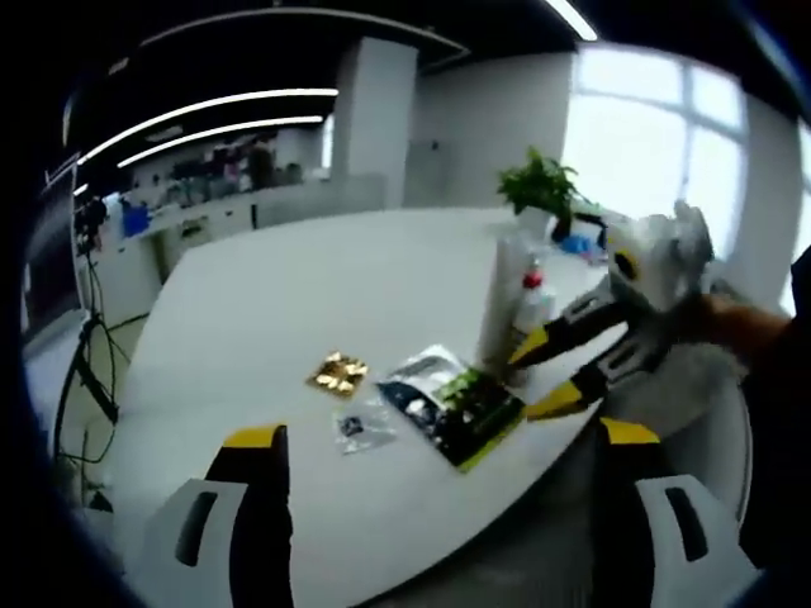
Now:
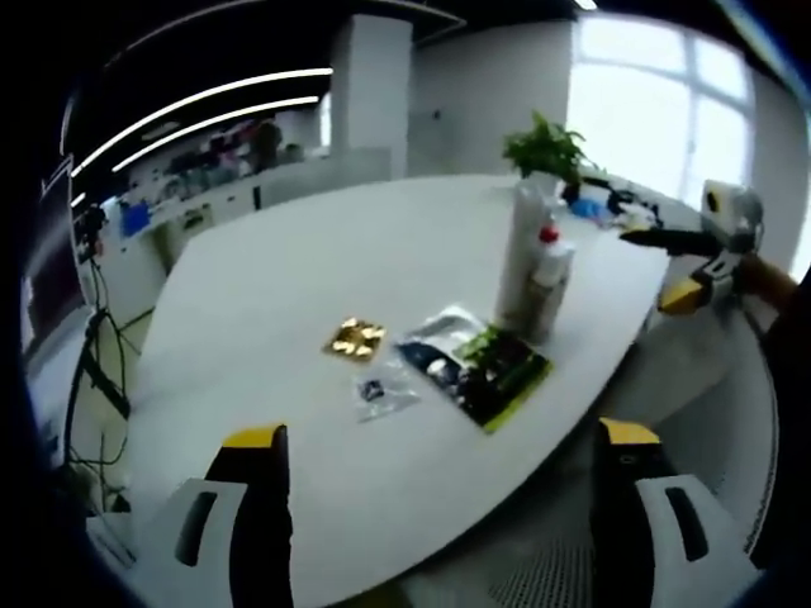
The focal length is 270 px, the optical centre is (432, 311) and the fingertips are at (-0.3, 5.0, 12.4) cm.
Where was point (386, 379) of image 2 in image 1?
[366, 416]
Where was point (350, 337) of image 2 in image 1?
[333, 372]
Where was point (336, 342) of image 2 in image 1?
[320, 376]
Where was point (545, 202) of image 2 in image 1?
[529, 248]
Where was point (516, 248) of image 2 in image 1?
[497, 296]
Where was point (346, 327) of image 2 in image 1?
[330, 361]
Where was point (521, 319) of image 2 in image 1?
[500, 364]
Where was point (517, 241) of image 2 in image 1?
[499, 288]
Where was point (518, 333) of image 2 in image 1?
[497, 377]
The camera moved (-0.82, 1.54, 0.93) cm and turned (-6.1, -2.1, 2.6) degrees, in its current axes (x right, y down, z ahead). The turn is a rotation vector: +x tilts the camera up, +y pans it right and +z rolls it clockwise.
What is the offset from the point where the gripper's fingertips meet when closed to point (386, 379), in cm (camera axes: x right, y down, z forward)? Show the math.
Match in image 1: (366, 416)
Lens distortion: small
Corrected for the turn = (366, 416) rotated by (6.1, 2.1, -2.6) degrees = (382, 386)
Shift in y = 386 - 379 = 7 px, too small to triangulate
Depth ≈ 27.2 cm
Right of the camera ≈ -4.7 cm
Down from the camera ≈ 7.0 cm
From the fingertips = (right, down, depth) - fingertips = (-4.7, 7.0, 27.2) - (-0.3, 5.0, 12.4) = (-4.4, 2.0, 14.8) cm
Is that point where the fingertips would close? no
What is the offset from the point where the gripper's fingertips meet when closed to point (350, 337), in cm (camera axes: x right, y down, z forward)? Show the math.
Match in image 1: (333, 372)
Lens distortion: small
Corrected for the turn = (333, 372) rotated by (6.1, 2.1, -2.6) degrees = (348, 346)
Shift in y = 346 - 337 = 9 px, too small to triangulate
Depth ≈ 31.9 cm
Right of the camera ≈ -10.0 cm
Down from the camera ≈ 3.2 cm
From the fingertips = (right, down, depth) - fingertips = (-10.0, 3.2, 31.9) - (-0.3, 5.0, 12.4) = (-9.7, -1.8, 19.5) cm
Is that point where the fingertips would close? no
